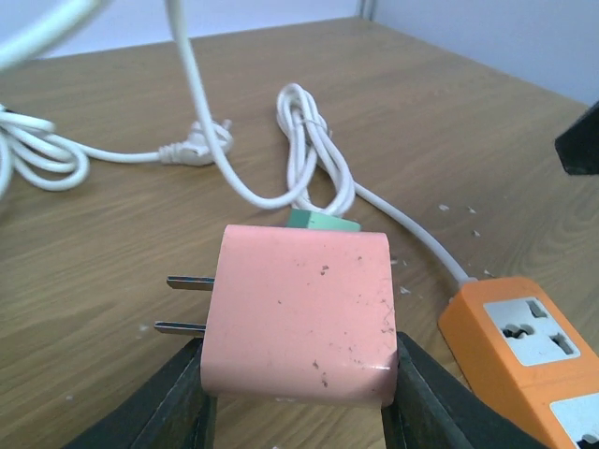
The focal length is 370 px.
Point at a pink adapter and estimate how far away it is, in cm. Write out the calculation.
Pixel: (300, 325)
Opposite edges: (210, 308), (394, 321)
Apparent span = sqrt((394 - 210)^2 + (321 - 308)^2) = 184 px
True span ≈ 4.0 cm
Distance = focal length * true span / apparent span = 370 * 4.0 / 184 = 8.0 cm
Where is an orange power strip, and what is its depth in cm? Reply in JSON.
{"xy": [525, 360], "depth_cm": 16.2}
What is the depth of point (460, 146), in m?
0.36
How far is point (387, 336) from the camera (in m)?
0.08
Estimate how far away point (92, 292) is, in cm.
20.3
